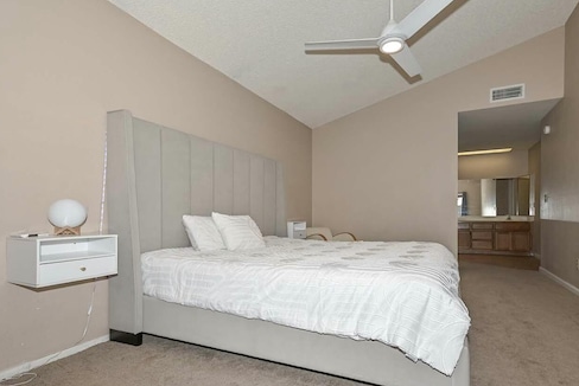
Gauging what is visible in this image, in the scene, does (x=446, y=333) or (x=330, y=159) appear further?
(x=330, y=159)

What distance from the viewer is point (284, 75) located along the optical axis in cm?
402

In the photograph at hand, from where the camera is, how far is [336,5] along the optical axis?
9.97 ft

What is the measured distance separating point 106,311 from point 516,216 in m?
8.11

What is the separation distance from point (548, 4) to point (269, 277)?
4.48 meters

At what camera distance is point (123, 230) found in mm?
2405

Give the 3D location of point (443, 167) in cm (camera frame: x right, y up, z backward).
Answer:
(236, 38, -468)

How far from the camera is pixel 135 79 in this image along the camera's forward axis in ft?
9.28

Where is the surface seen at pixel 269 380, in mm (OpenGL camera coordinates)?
(-107, -1090, -1773)

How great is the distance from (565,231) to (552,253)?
66 cm

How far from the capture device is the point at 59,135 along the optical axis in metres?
2.31

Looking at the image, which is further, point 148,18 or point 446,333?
point 148,18

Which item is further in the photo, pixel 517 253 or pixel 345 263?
pixel 517 253

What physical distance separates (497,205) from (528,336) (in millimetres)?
5935

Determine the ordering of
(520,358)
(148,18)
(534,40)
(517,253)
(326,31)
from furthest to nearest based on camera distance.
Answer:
(517,253) > (534,40) > (326,31) > (148,18) > (520,358)

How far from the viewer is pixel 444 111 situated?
4.73 meters

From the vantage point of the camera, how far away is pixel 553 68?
4.09 m

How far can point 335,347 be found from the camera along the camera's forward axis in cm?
169

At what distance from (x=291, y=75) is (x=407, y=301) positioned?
329cm

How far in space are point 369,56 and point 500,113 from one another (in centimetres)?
239

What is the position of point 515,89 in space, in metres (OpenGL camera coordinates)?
(3.18, 1.45, -4.29)

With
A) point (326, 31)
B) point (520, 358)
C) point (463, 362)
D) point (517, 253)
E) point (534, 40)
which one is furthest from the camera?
point (517, 253)

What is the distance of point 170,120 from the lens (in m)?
3.09
